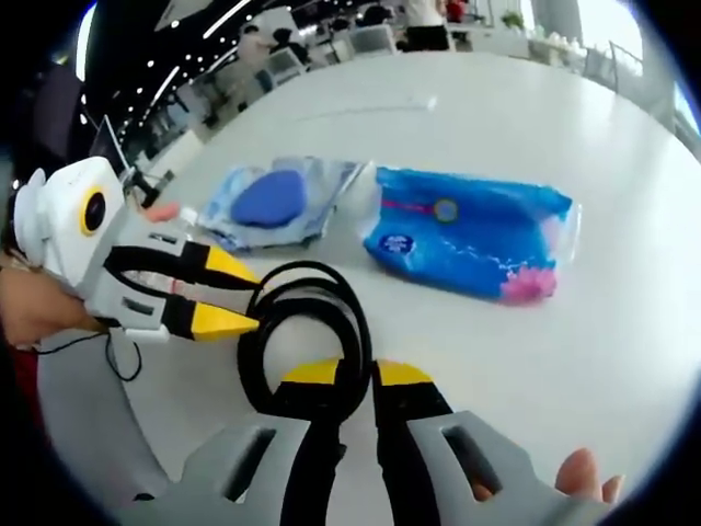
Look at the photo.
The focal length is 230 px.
Checking the blue wipes pack near 471,230 against pixel 184,110, the one with less depth is the blue wipes pack near 471,230.
The additional distance from the camera to pixel 183,157, beyond pixel 194,167, is 96.8 centimeters.
Weighing pixel 549,217 against pixel 498,84 for camera distance, the nearer is pixel 549,217.
Pixel 183,157 and the blue wipes pack near 471,230 sit about 223.8 centimeters from each other.
The distance between the lens and pixel 204,328 is 11.7 centimeters.
